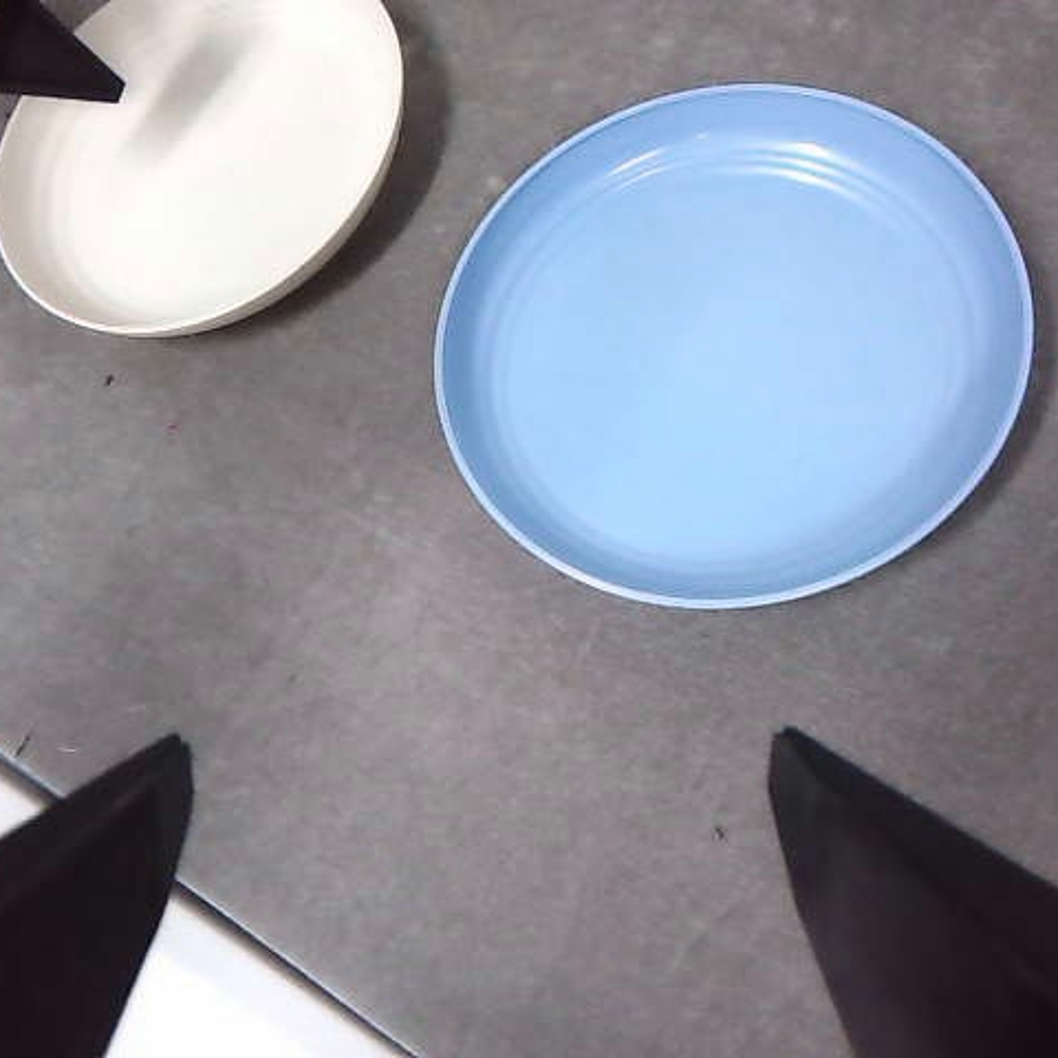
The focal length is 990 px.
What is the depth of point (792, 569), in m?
0.325
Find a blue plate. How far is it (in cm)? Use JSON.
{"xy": [737, 342], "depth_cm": 36.5}
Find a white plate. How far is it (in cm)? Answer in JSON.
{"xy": [197, 166], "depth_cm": 45.6}
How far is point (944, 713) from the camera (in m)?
0.310
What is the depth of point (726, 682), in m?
0.330
